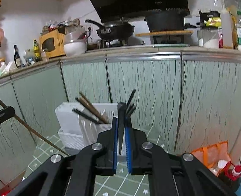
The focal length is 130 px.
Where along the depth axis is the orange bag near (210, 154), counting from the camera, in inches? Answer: 21.6 inches
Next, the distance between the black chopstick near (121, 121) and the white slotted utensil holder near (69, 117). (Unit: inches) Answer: 12.4 inches
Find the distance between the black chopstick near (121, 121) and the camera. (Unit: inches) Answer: 4.7 inches
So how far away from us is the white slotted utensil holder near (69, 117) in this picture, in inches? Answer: 15.4 inches
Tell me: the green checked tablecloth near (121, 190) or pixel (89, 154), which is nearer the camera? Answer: Pixel (89, 154)
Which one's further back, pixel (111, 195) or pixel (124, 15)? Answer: Pixel (124, 15)
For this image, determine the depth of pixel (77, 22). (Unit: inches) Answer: 53.3 inches
